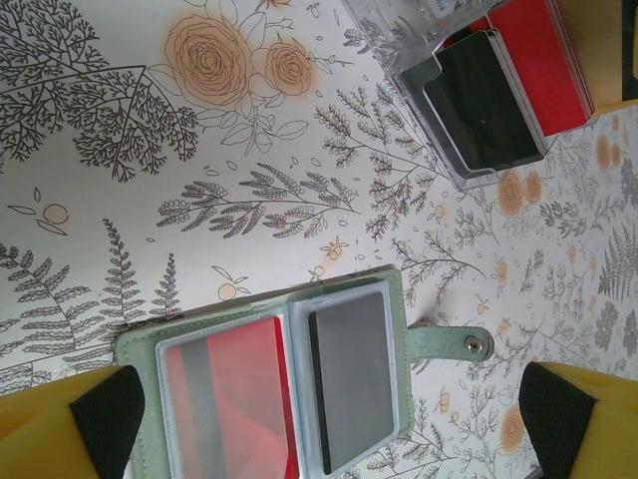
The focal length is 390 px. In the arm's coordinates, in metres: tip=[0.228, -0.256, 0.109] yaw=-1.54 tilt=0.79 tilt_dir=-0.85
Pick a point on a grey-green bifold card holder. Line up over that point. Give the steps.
Grey-green bifold card holder: pixel (138, 355)
Going straight down, the gripper lands at: (201, 326)
Offset right in the picture ≈ -0.023 m
Offset up in the picture ≈ -0.009 m
Picture right, in the arm's axes = (cos(yaw), sin(yaw)) = (cos(-1.54), sin(-1.54)) = (0.031, -1.000)
Picture up, in the arm's axes = (-sin(yaw), cos(yaw)) = (1.000, 0.031)
Move = offset right × picture right + offset up × picture up = -0.023 × (0.031, -1.000) + (-0.009) × (1.000, 0.031) = (-0.010, 0.023) m
Goal = tip + move = (0.228, -0.256) + (-0.010, 0.023) = (0.218, -0.233) m
Length of the move = √((-0.010)² + 0.023²) = 0.025 m
Lined up before moving (within 0.02 m)? 0.025 ≥ 0.02, so no
